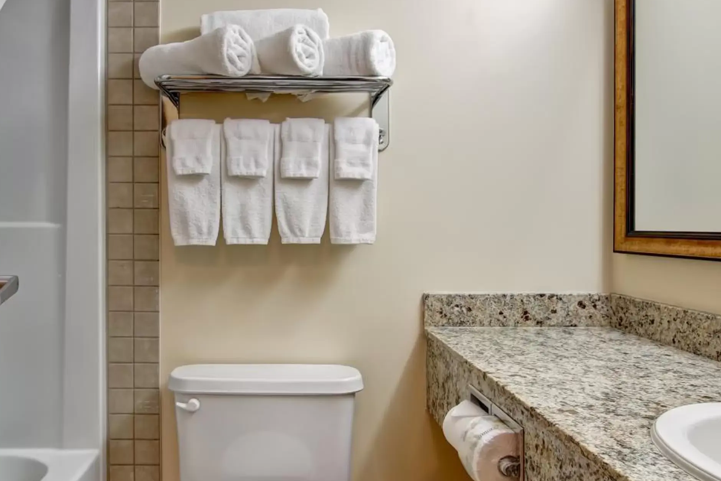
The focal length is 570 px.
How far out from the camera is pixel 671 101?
1499 millimetres

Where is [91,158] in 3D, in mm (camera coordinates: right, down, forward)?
(-731, -223, 1487)

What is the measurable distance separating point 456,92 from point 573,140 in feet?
1.18

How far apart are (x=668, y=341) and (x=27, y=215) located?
1685 mm

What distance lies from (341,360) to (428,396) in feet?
0.87

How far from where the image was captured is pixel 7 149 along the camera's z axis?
149cm

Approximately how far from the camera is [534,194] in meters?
1.69

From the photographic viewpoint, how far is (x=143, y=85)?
154 centimetres

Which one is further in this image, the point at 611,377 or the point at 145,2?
the point at 145,2

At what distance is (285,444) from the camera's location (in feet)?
4.65

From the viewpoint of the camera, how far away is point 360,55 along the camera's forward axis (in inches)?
56.3

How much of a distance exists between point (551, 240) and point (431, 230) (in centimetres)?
35

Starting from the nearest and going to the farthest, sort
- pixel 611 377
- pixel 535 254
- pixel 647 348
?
pixel 611 377, pixel 647 348, pixel 535 254

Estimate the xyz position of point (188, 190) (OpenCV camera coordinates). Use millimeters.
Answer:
(-445, -127, 1435)

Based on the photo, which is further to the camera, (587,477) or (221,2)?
(221,2)

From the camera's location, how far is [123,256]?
60.1 inches

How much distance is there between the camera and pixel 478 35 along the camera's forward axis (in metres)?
1.67

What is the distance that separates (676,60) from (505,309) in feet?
2.39

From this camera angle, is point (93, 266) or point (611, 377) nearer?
point (611, 377)

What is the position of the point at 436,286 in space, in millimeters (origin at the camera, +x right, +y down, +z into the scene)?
(207, 131, 1650)

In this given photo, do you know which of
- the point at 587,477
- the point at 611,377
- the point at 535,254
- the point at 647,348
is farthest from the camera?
the point at 535,254

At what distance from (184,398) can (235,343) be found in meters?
0.22

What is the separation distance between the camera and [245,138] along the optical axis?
1446 millimetres
